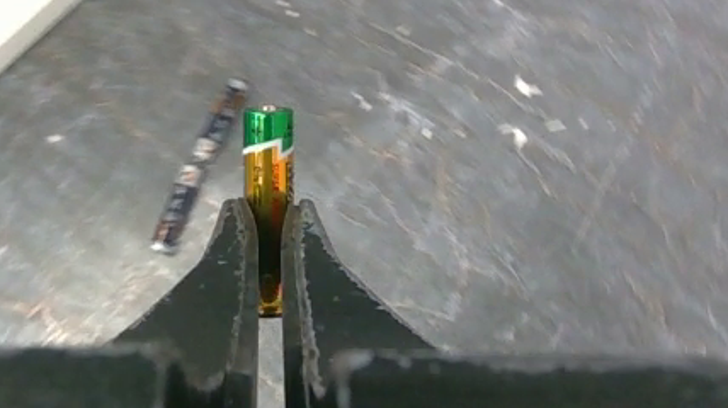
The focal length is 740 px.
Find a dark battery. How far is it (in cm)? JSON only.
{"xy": [193, 175], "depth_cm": 34.7}
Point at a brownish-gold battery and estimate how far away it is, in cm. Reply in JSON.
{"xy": [267, 124], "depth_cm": 14.3}
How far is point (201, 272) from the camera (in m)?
0.10
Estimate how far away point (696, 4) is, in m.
0.35
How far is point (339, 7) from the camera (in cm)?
36.7
